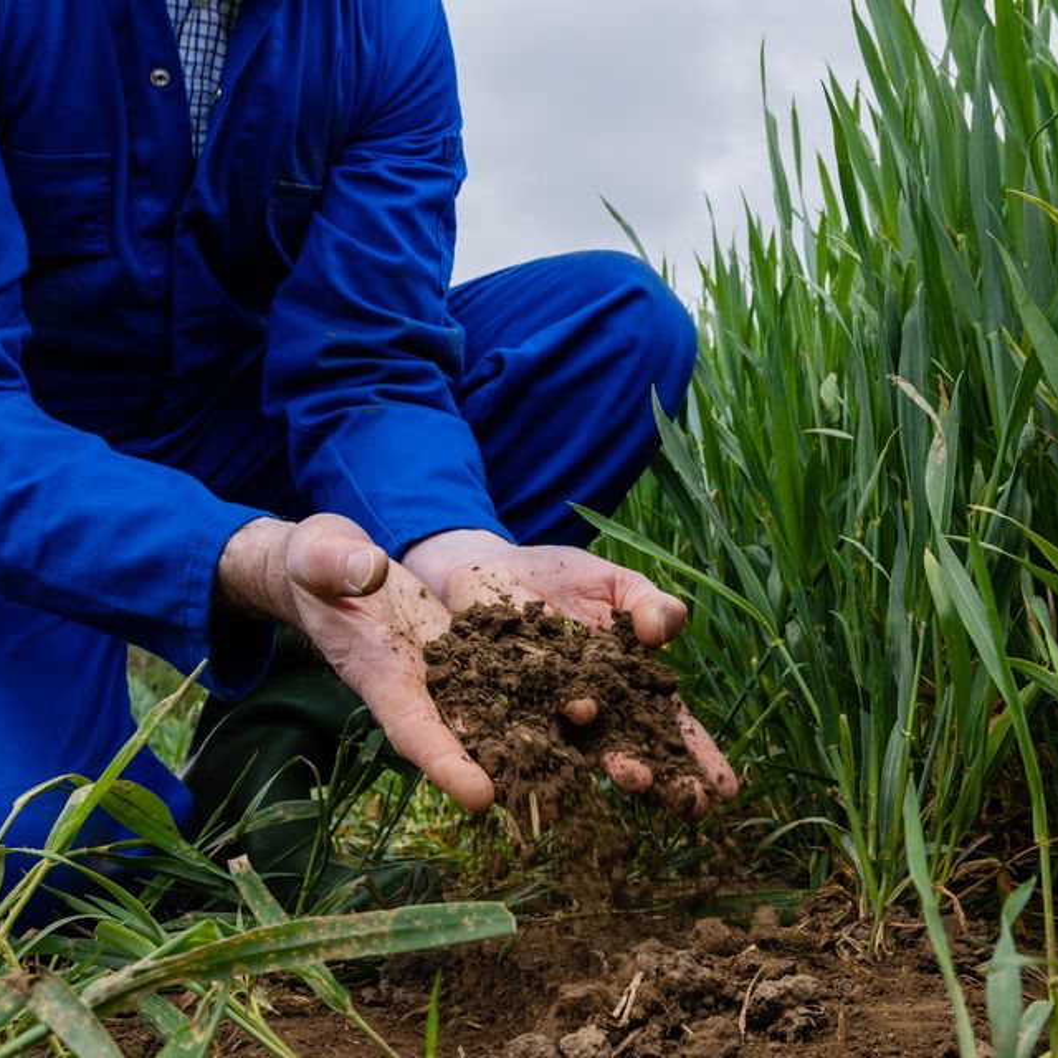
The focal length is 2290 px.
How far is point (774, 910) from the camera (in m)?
1.30
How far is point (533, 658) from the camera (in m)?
1.28
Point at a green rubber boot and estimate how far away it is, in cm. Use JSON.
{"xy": [295, 782], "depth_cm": 164.5}
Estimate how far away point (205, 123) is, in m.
1.61
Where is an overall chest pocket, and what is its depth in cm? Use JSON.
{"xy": [63, 200], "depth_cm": 155.6}
